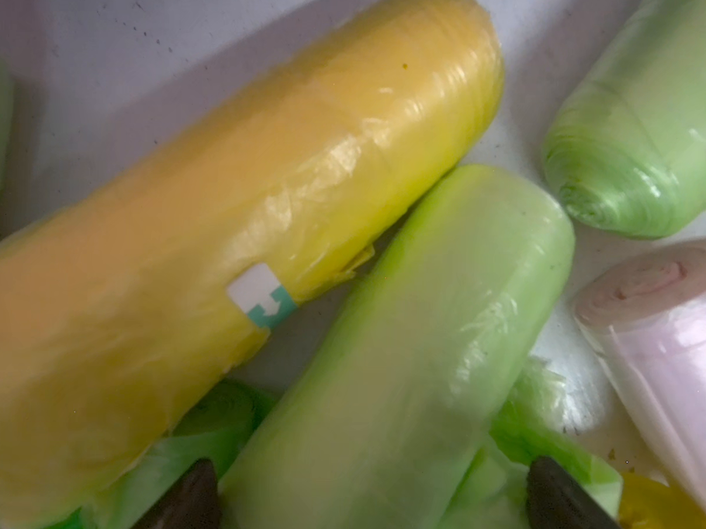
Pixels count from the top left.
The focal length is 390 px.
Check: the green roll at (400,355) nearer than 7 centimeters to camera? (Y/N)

N

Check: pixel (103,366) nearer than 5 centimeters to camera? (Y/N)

N

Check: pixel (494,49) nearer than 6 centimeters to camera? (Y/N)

N

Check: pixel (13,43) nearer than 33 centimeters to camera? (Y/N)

Y

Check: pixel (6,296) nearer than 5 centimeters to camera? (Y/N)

N

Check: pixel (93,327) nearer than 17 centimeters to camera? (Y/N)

Y

